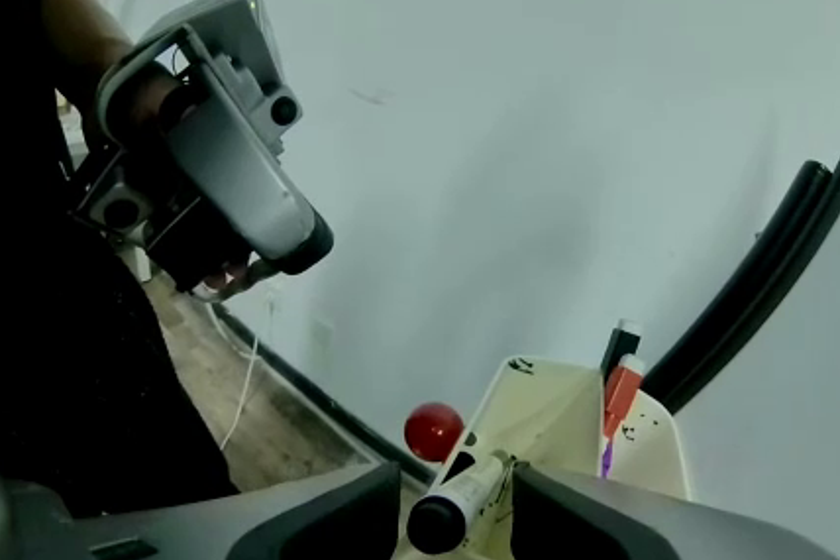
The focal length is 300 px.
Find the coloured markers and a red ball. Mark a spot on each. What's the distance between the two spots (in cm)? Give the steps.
Coloured markers: at (617, 401), depth ≈ 13.5 cm
Red ball: at (434, 431), depth ≈ 13.9 cm
Difference across the image ≈ 9.2 cm
Depth difference = 13.9 - 13.5 = 0.4 cm
Total distance = sqrt(difference across the image^2 + depth difference^2) = sqrt(9.2^2 + 0.4^2) = 9.2 cm
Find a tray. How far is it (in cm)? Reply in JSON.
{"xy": [546, 401], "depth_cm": 17.6}
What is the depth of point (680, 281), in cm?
48.8
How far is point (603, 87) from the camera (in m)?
0.420
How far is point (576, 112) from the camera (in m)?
0.455
